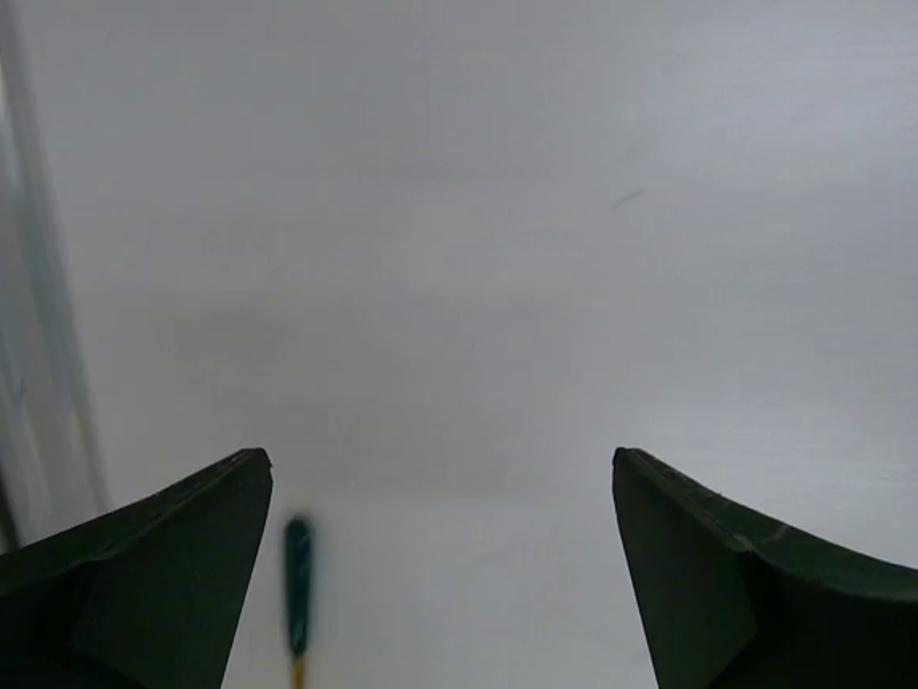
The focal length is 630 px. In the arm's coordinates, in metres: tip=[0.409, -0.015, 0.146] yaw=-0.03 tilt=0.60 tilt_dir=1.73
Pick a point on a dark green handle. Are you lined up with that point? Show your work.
Dark green handle: pixel (297, 577)
Where the gripper would land, going straight down: (487, 341)
Offset right in the image ≈ -0.100 m
Offset up in the image ≈ -0.129 m
Image right, in the arm's axes = (cos(yaw), sin(yaw)) = (cos(-0.03), sin(-0.03)) = (1.000, -0.030)
Image up, in the arm's axes = (-sin(yaw), cos(yaw)) = (0.030, 1.000)
Move = offset right × image right + offset up × image up = -0.100 × (1.000, -0.030) + (-0.129) × (0.030, 1.000) = (-0.104, -0.126) m
New position = tip + move = (0.409, -0.015) + (-0.104, -0.126) = (0.305, -0.141) m
Length of the move = √((-0.104)² + (-0.126)²) = 0.163 m
Lined up (within 0.02 m)? 0.163 ≥ 0.02, so no
